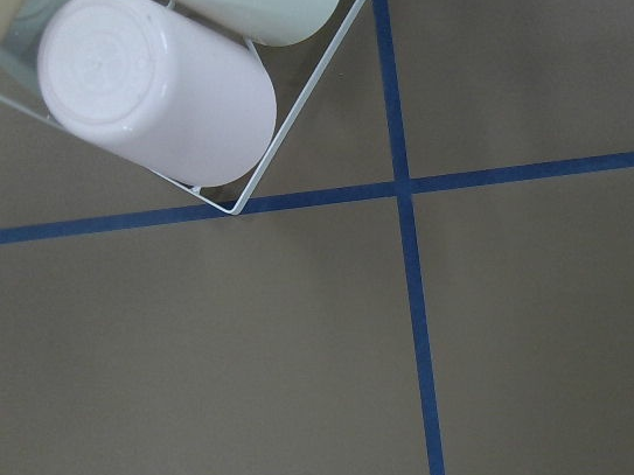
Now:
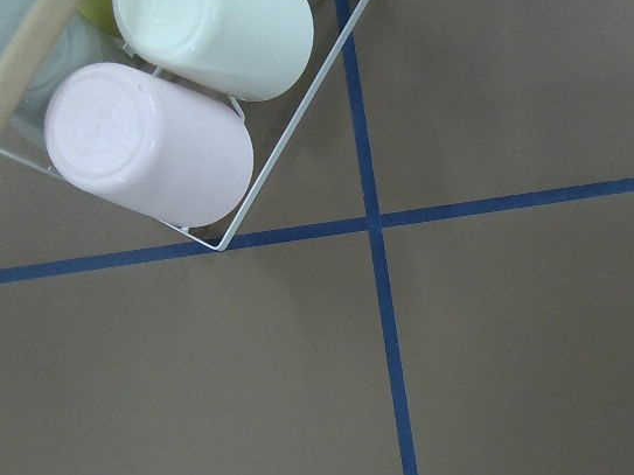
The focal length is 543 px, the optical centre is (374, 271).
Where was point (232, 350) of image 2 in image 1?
[247, 323]
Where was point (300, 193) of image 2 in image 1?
[322, 153]
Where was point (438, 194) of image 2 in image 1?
[474, 158]
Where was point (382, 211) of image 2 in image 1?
[412, 176]
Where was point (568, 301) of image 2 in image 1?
[611, 279]
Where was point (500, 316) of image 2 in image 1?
[537, 294]
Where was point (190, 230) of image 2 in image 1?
[202, 191]
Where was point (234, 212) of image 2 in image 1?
[250, 173]
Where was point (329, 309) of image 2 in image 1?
[352, 282]
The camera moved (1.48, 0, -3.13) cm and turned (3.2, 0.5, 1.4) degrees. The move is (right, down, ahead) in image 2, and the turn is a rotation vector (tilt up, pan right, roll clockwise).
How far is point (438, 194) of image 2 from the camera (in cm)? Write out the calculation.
Match in image 1: (474, 158)
Lens distortion: small
Corrected for the turn = (474, 158) rotated by (-3.2, -0.5, -1.4) degrees = (466, 187)
Shift in x = 466 − 438 = 28 px
Pixels from centre = 466 − 374 = 92 px
Depth = (focal length × move right − pixels from centre × move ahead) / shift = (543 × 1.48 − 92 × (-3.13)) / 28 = (803.64 − (-287.96)) / 28 = 1091.6 / 28 = 39.0 cm
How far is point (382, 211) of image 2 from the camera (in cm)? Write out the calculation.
Match in image 1: (412, 176)
Lens distortion: small
Corrected for the turn = (412, 176) rotated by (-3.2, -0.5, -1.4) degrees = (405, 206)
Shift in x = 405 − 382 = 23 px
Pixels from centre = 405 − 374 = 31 px
Depth = (focal length × move right − pixels from centre × move ahead) / shift = (543 × 1.48 − 31 × (-3.13)) / 23 = (803.64 − (-97.03)) / 23 = 900.67 / 23 = 39.2 cm
